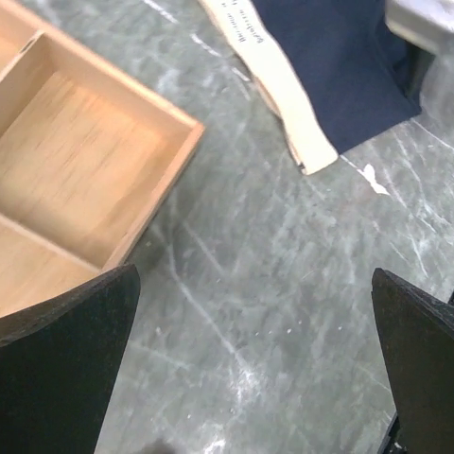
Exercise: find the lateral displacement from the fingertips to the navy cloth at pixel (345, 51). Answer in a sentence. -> Relative to the jaws, the side-to-side position of the navy cloth at pixel (345, 51) is 71 mm to the right.
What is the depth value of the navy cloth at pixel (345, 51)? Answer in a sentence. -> In this image, the depth of the navy cloth at pixel (345, 51) is roughly 367 mm.
